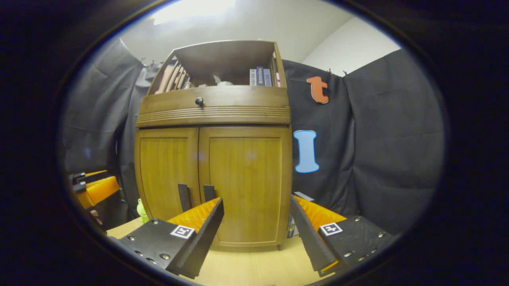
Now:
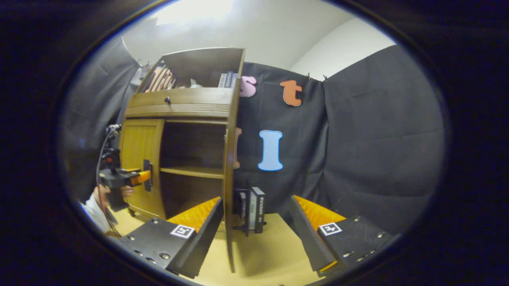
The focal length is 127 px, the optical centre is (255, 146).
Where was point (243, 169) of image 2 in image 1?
hidden
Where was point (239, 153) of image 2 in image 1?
hidden
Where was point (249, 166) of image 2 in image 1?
hidden
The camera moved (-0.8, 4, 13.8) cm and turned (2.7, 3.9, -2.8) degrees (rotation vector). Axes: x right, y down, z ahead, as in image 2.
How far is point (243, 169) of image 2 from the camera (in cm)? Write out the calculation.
Same point in image 1: hidden, so can't triangulate
Depth by eye: about 72.1 cm
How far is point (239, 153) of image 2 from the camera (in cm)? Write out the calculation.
Same point in image 1: hidden, so can't triangulate
Depth by eye: about 72.6 cm
